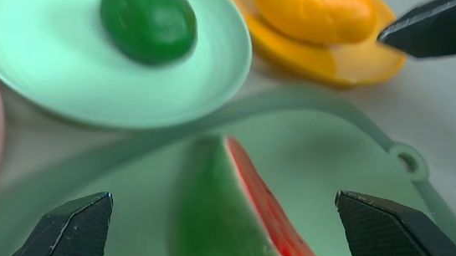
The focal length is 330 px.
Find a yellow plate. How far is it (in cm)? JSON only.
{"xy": [332, 64], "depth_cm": 28.6}
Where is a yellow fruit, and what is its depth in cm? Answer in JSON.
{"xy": [315, 7], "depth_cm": 26.1}
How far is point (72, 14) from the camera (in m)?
0.240
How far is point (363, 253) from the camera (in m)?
0.088
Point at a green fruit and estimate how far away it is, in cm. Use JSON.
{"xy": [148, 19], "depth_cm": 21.5}
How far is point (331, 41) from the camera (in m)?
0.281
